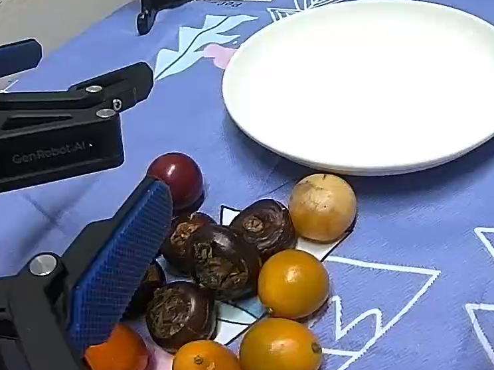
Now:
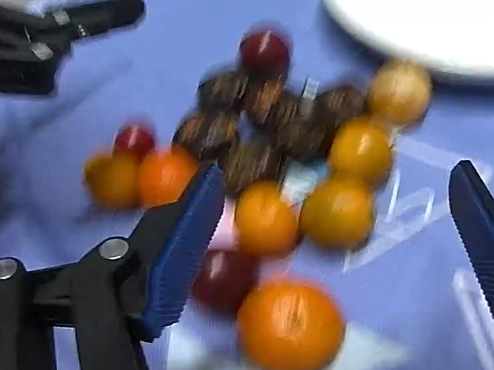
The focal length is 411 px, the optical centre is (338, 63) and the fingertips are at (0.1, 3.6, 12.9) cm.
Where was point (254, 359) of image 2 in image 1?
out of view
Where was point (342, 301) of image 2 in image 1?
out of view
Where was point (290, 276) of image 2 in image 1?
out of view
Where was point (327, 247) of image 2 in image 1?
out of view
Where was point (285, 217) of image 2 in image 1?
[225, 362]
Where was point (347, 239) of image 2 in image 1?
out of view
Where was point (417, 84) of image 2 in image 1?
[339, 192]
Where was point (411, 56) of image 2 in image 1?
[327, 164]
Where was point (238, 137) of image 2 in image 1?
[161, 277]
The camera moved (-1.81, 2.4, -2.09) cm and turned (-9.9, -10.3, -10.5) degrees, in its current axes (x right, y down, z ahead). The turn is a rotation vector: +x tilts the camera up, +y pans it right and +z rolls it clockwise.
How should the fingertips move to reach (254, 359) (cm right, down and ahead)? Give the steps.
In image 1: out of view, so can't triangulate
Depth: about 13.5 cm
Right of the camera: about -3.5 cm
Down from the camera: about 12.4 cm
From the fingertips = (right, down, depth) - fingertips = (-3.5, 12.4, 13.5) - (0.1, 3.6, 12.9) = (-3.6, 8.8, 0.6) cm
Would the fingertips close on that exact spot? no
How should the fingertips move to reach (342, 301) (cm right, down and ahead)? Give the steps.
In image 1: out of view, so can't triangulate
Depth: about 17.8 cm
Right of the camera: about 0.2 cm
Down from the camera: about 11.8 cm
From the fingertips = (right, down, depth) - fingertips = (0.2, 11.8, 17.8) - (0.1, 3.6, 12.9) = (0.1, 8.2, 4.9) cm
Would the fingertips close on that exact spot? no
